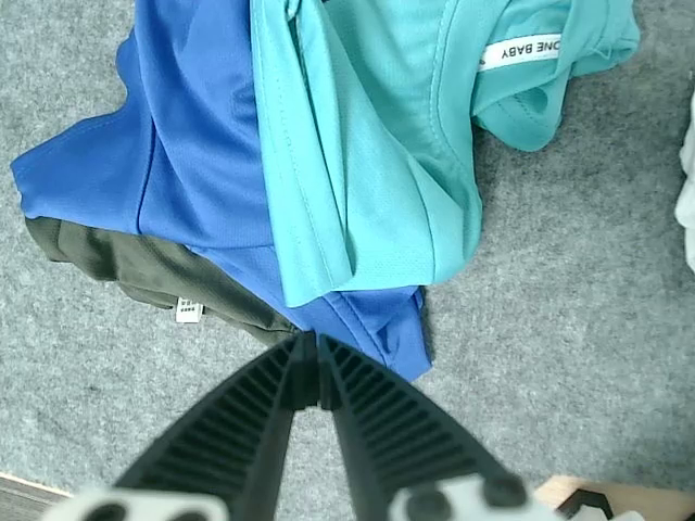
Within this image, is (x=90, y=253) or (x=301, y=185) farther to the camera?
(x=90, y=253)

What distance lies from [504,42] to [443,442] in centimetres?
18.0

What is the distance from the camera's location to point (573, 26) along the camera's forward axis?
188 millimetres

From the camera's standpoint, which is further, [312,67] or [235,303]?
[235,303]

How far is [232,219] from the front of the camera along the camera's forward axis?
0.201 meters

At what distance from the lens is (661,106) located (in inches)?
8.70

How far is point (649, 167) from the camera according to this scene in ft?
0.741

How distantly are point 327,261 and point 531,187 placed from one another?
110 mm

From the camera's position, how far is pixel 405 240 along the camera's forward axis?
0.203m

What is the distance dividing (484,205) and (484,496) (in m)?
0.187

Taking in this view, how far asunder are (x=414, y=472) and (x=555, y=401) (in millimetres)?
192

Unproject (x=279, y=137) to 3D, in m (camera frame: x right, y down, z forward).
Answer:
(-0.023, -0.043, 0.171)

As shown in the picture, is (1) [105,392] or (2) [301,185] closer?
(2) [301,185]

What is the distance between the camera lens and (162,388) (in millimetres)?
296

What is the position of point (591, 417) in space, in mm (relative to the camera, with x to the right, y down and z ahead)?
(122, 78, 245)

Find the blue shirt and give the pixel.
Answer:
[186,140]

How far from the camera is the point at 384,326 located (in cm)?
24.2

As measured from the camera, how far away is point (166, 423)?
299 millimetres
